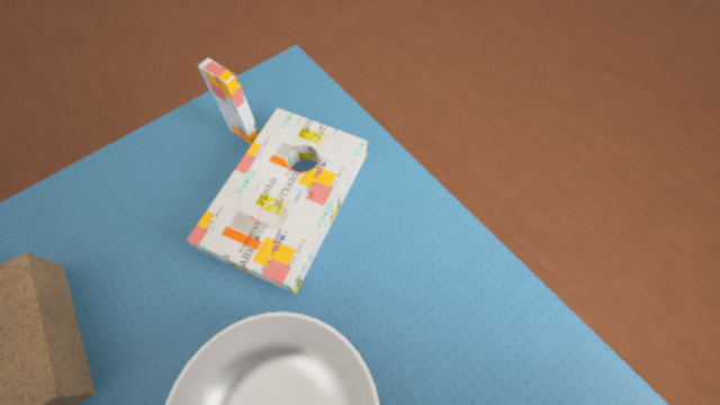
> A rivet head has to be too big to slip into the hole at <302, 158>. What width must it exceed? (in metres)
About 0.04 metres
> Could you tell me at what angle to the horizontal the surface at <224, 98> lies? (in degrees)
About 90°
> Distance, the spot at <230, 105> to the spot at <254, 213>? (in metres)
About 0.12 metres
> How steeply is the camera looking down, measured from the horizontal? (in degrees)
About 64°
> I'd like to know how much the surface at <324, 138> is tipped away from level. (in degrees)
About 0°
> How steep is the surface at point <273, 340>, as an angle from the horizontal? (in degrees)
About 44°
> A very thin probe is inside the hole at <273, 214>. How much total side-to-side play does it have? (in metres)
About 0.03 metres
